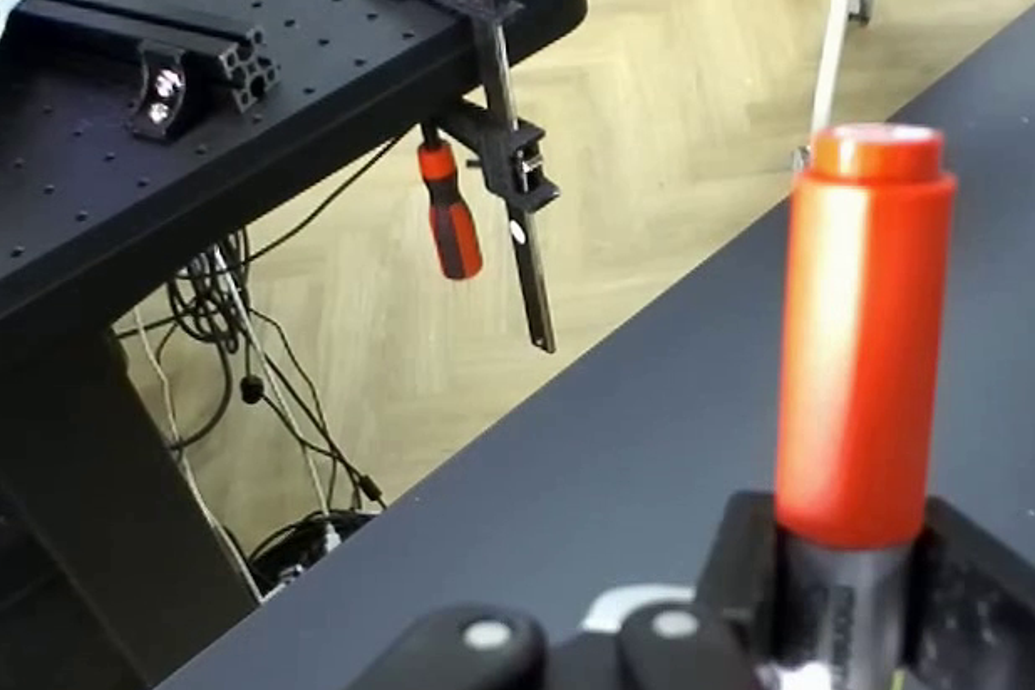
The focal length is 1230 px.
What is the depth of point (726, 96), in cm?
198.2
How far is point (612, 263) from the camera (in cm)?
174.1
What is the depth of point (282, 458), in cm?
152.5
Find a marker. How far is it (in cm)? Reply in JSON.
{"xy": [873, 190], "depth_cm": 13.9}
